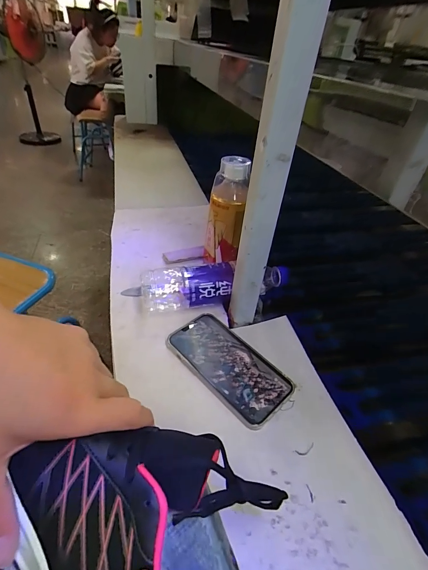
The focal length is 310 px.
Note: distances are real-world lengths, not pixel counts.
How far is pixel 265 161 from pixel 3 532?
338mm

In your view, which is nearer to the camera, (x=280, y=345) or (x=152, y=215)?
(x=280, y=345)

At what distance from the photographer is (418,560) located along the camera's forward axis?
0.865 feet

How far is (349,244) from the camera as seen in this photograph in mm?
825

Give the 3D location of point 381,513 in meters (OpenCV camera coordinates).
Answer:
(0.157, 0.214, 0.287)

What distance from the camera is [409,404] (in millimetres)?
465

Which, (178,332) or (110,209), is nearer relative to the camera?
(178,332)

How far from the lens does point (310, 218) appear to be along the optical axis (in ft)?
3.092

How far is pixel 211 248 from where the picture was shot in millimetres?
520

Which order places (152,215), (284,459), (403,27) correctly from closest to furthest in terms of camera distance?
(284,459) < (152,215) < (403,27)

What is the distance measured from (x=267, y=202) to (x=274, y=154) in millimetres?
52

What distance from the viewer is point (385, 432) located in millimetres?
427

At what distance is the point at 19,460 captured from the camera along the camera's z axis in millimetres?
188

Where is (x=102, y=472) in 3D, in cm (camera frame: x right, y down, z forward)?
(-7.3, 12.3, 20.2)

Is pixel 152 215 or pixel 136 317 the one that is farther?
pixel 152 215

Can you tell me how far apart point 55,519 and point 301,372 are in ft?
0.979

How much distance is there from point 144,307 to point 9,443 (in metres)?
0.287

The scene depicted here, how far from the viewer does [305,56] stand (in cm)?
25.8

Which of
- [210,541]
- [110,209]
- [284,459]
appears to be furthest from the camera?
[110,209]

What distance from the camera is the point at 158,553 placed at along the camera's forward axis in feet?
0.600

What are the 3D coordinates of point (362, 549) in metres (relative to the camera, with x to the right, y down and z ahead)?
(0.129, 0.229, 0.266)

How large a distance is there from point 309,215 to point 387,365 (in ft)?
1.814

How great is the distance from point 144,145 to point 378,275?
96.2 cm
